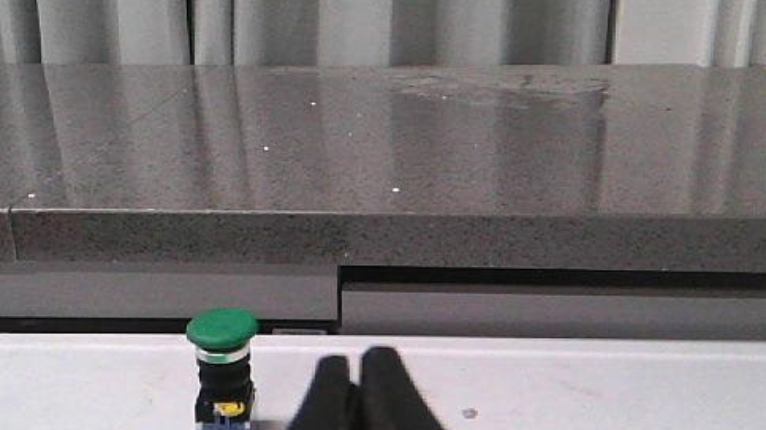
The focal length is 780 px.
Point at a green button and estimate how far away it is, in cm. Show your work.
Pixel: (219, 328)
Endpoints: (187, 329), (257, 329)
Apparent size = 257 - 187 = 70 px
Physical size: about 3.8 cm
Depth = focal length * physical size / apparent size = 780 * 3.8 / 70 = 42.3 cm
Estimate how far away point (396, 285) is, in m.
0.568
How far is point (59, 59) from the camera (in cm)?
114.4
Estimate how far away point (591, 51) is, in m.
1.103
